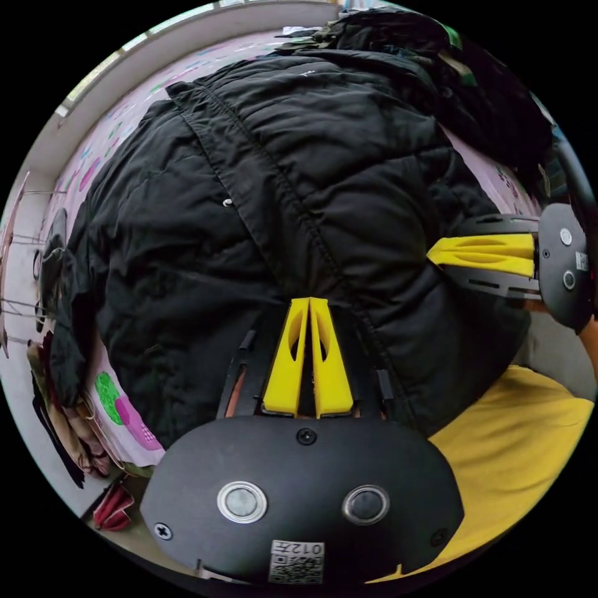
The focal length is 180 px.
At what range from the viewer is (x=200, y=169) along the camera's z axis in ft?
0.467

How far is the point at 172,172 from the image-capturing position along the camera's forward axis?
136 millimetres

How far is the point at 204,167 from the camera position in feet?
0.469

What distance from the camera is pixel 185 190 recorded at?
0.141 meters

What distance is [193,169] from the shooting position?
0.141 meters
